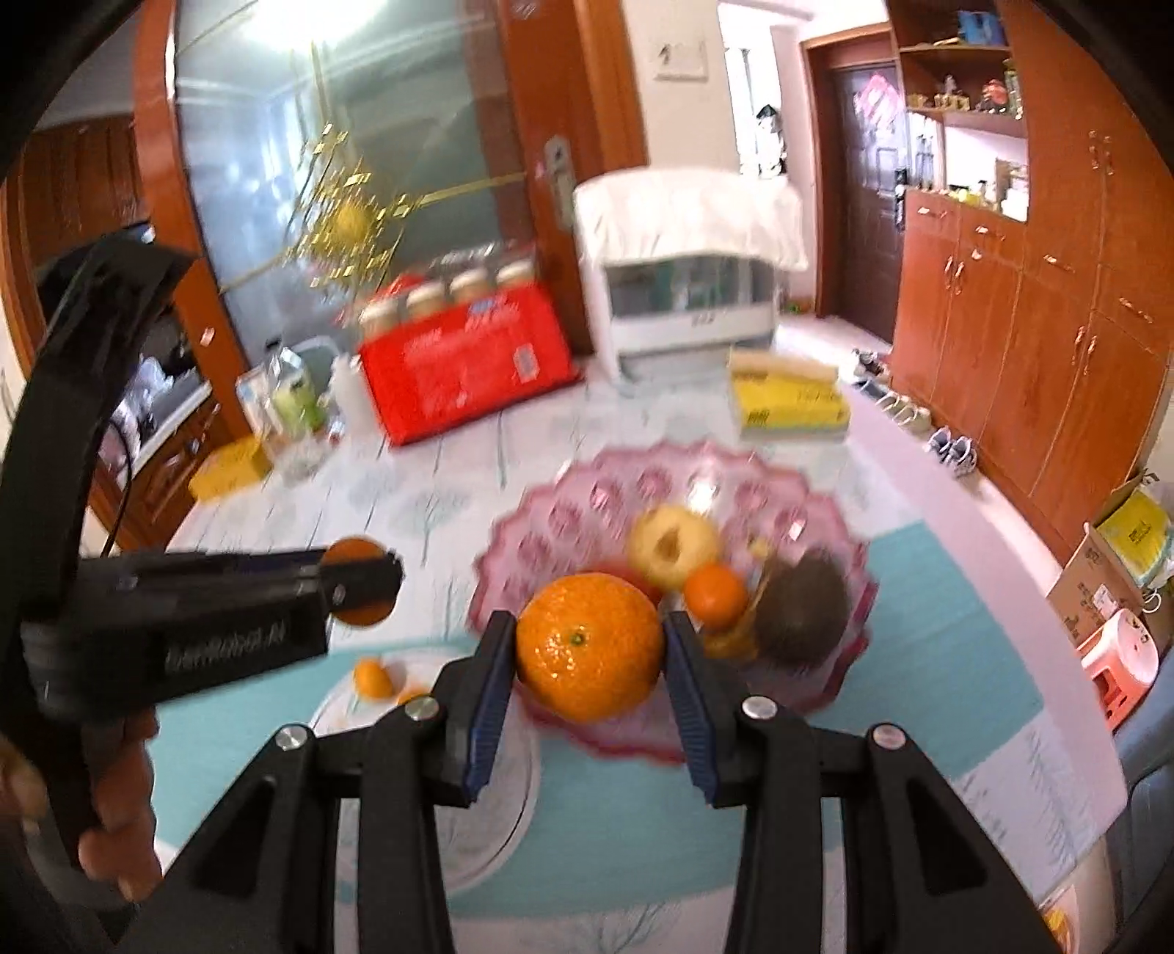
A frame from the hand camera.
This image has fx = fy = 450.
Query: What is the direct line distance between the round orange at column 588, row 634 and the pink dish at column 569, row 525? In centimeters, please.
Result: 27 centimeters
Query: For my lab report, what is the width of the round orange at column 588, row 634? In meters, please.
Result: 0.04 meters
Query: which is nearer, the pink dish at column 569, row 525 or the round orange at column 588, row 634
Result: the round orange
